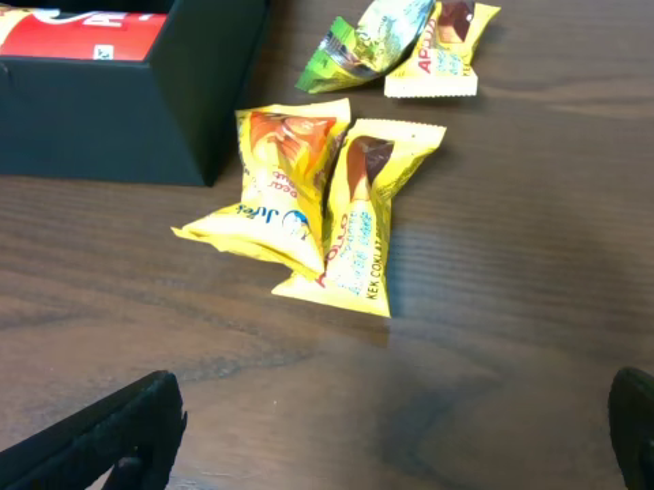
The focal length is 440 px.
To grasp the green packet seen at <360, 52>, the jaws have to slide left.
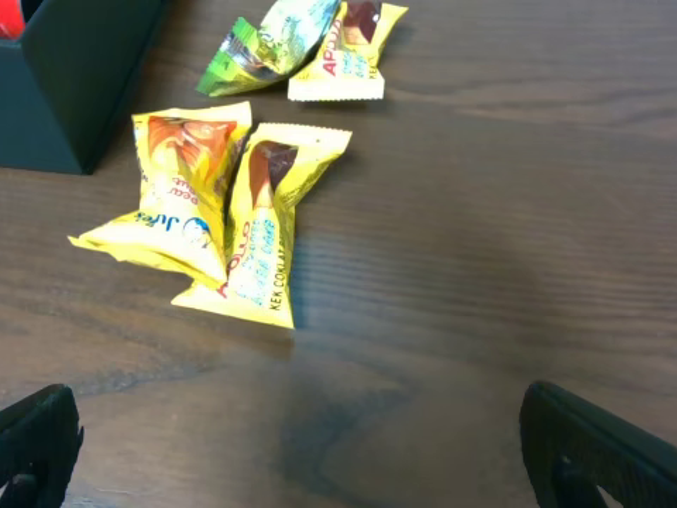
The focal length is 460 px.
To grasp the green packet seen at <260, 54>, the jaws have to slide left.
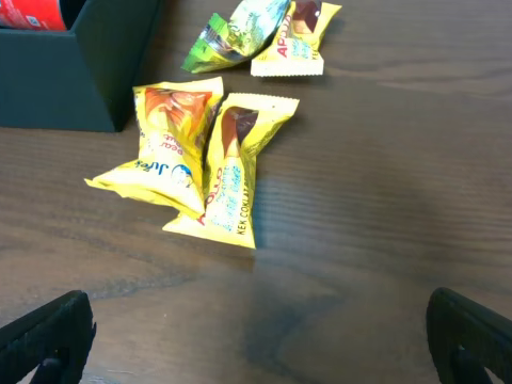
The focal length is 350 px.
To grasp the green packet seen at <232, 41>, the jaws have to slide left.
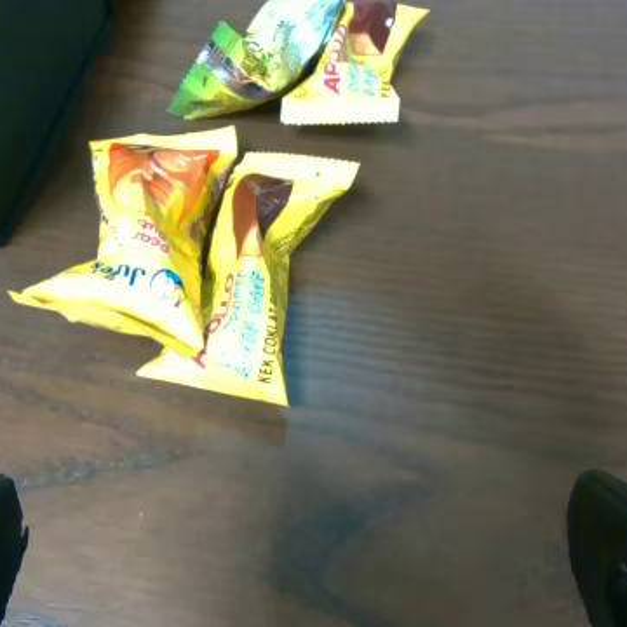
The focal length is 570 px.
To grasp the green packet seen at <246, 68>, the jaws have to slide left.
